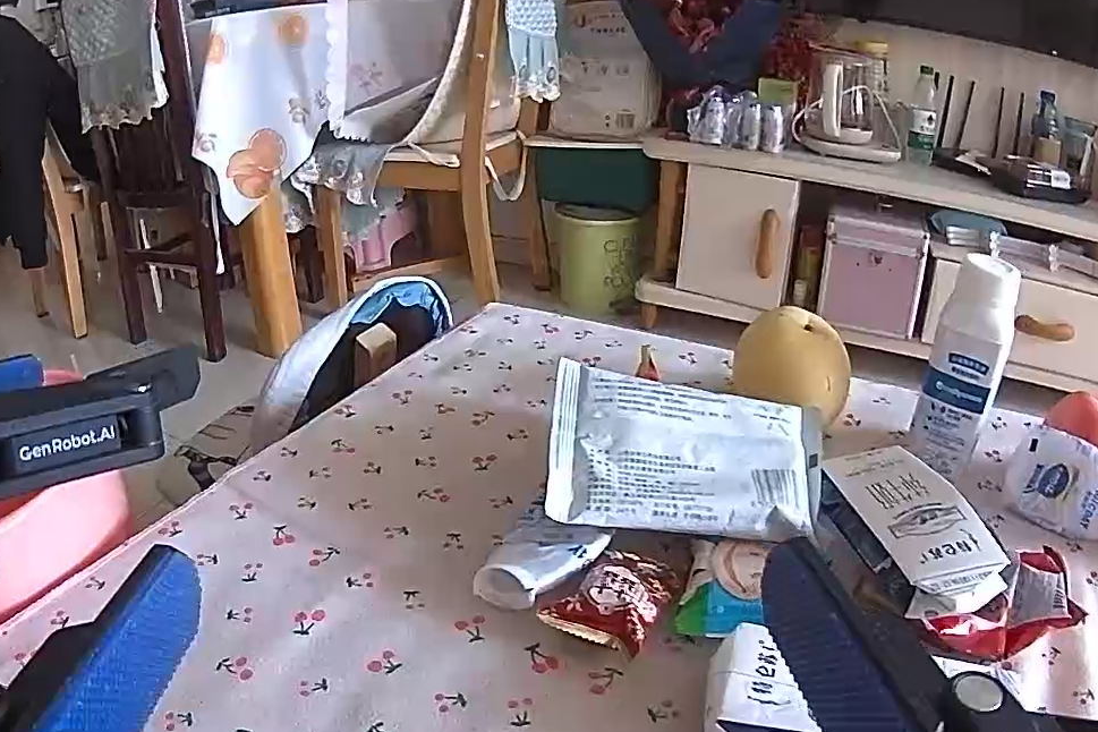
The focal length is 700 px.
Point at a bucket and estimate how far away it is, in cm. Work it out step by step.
Location: (597, 240)
Endpoints: (553, 258), (637, 261)
Apparent size = sqrt((637 - 553)^2 + (261 - 258)^2) = 84 px
Actual size: about 20.8 cm
Distance = focal length * actual size / apparent size = 700 * 20.8 / 84 = 173.3 cm
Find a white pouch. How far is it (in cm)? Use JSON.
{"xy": [641, 456], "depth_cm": 31.9}
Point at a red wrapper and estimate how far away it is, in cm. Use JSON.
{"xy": [623, 594], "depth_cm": 27.3}
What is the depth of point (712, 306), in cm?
146.2
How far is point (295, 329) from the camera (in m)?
1.557
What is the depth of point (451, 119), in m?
1.401
